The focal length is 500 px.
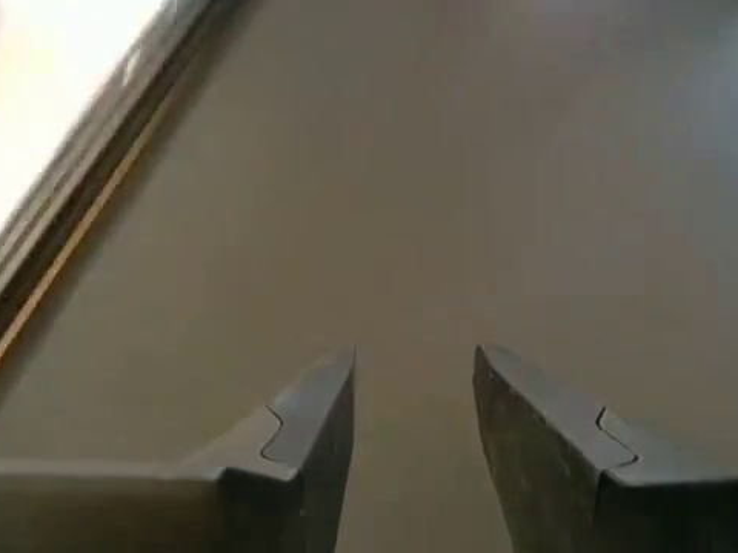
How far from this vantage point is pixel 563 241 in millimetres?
231

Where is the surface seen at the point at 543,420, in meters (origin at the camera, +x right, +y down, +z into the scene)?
(0.024, 0.020, 0.069)

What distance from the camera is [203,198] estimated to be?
283 mm

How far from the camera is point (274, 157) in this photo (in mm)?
284

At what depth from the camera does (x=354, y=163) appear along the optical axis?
0.271 m

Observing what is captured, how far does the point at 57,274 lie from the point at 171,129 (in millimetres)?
111

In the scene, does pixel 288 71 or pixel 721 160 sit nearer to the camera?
pixel 721 160

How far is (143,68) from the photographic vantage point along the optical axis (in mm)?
312

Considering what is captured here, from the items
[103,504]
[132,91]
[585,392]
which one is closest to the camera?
[103,504]

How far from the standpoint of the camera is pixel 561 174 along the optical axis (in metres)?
0.244

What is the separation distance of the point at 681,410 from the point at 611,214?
0.292 ft

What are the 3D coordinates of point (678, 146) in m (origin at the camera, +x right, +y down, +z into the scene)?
(0.146, -0.061, 0.237)

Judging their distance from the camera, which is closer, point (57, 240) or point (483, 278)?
point (483, 278)

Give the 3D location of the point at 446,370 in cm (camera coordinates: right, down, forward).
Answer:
(3.4, 4.1, 21.8)

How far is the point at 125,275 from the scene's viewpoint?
27.3 centimetres

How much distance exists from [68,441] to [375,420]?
0.157m

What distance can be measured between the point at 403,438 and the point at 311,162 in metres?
0.155

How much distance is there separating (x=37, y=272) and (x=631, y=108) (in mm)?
332

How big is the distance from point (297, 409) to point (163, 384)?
195 millimetres

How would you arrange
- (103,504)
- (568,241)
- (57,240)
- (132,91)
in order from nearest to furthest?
(103,504) → (568,241) → (57,240) → (132,91)

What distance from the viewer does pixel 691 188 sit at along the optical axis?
0.749ft

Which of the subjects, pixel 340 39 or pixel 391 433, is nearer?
pixel 391 433

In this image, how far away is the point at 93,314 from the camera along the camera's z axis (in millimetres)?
268
